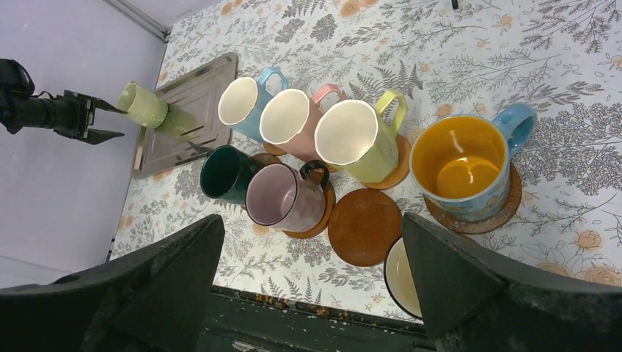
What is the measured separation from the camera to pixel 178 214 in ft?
2.225

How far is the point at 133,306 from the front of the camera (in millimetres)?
77

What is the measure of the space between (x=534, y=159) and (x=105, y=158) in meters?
0.954

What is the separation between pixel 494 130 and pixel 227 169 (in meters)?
0.400

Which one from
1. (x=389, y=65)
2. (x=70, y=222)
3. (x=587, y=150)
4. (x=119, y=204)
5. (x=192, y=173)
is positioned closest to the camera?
(x=587, y=150)

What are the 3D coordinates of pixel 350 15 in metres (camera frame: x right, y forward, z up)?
(0.068, 0.583, 0.304)

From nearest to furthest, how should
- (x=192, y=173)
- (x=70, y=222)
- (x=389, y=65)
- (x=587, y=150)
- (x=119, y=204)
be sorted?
1. (x=587, y=150)
2. (x=389, y=65)
3. (x=192, y=173)
4. (x=70, y=222)
5. (x=119, y=204)

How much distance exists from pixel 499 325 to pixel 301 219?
37.3 cm

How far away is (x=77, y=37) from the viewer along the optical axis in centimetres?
80.4

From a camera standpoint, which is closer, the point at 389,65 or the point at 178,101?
the point at 389,65

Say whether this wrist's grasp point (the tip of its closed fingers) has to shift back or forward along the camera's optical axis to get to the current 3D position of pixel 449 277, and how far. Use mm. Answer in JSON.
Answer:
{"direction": "back", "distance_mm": 52}

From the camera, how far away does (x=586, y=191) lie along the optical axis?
0.334m

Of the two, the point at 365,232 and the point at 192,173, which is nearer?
the point at 365,232

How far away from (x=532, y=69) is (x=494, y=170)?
148mm

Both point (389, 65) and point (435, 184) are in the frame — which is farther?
point (389, 65)

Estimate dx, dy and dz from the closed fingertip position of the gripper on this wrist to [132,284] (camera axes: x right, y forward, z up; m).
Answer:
(-0.043, -0.073, -0.007)

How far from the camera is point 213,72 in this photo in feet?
2.480

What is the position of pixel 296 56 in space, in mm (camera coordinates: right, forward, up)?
(-34, 626, 245)

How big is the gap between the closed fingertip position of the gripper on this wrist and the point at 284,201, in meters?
0.364

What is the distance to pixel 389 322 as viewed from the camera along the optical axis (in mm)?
403

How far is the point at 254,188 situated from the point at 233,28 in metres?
0.504

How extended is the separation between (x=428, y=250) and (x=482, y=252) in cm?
2.4

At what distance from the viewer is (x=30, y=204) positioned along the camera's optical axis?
711 mm

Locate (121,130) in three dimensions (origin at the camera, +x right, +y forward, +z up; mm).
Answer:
(-541, 884, 137)

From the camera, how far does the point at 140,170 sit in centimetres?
80.4

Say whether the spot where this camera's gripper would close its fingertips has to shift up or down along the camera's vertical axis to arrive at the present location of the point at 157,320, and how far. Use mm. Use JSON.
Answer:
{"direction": "down", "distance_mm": 21}

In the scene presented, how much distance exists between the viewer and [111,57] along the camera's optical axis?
2.869ft
